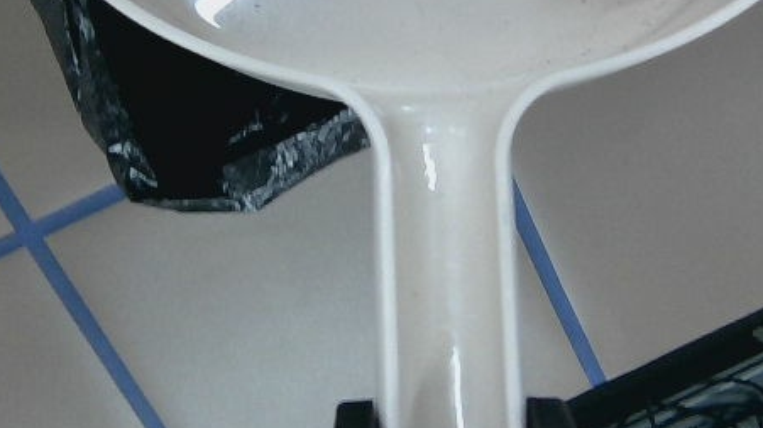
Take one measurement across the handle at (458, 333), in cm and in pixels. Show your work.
Real size ≈ 2.7 cm
Endpoints: (382, 336), (515, 331)
Apparent size = sqrt((515 - 382)^2 + (336 - 331)^2) = 133 px
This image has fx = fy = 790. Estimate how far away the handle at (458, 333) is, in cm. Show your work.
Distance = focal length * real size / apparent size = 790 * 2.7 / 133 = 16.0 cm
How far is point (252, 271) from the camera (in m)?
0.44
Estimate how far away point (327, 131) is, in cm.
31.1
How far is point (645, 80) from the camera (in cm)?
43.2
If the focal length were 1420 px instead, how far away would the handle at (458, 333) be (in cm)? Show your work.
Distance = focal length * real size / apparent size = 1420 * 2.7 / 133 = 28.8 cm
